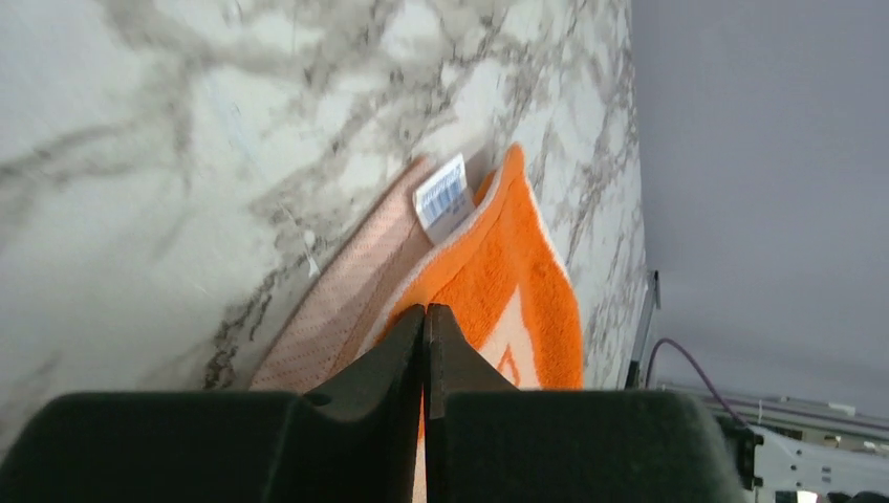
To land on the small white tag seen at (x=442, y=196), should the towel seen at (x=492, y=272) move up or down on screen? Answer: up
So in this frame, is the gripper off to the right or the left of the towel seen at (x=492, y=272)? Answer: left
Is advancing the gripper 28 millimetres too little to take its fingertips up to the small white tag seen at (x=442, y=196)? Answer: yes
